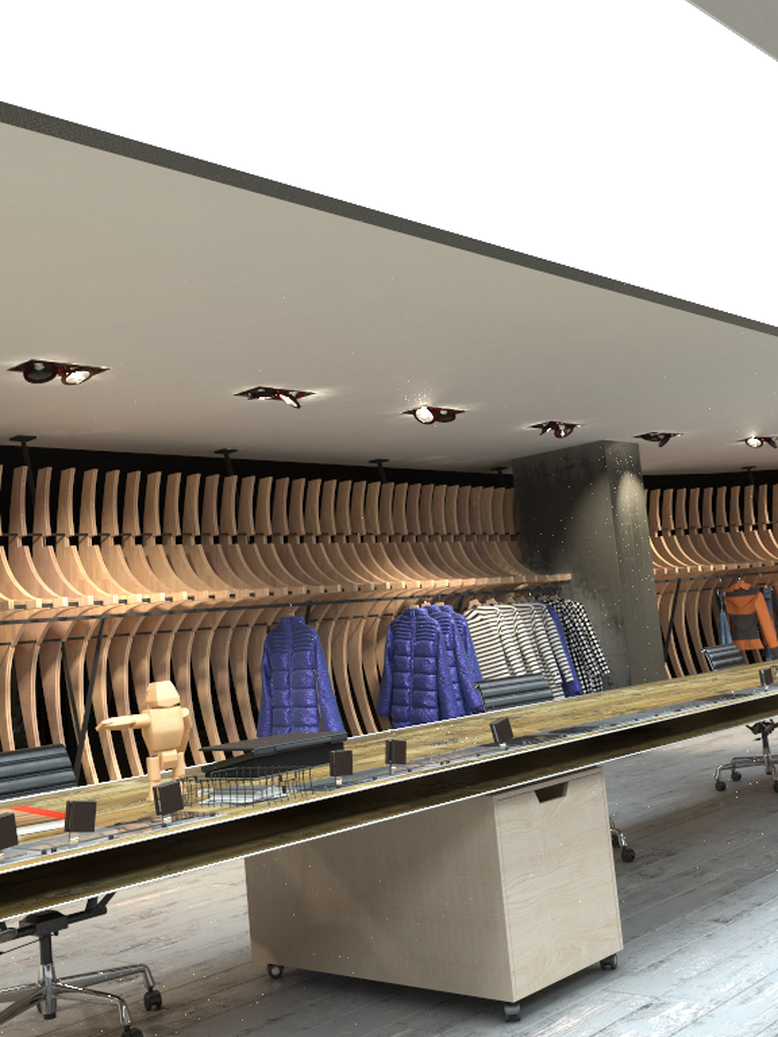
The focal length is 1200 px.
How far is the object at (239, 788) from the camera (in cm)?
289.3
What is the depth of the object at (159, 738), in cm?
309.6
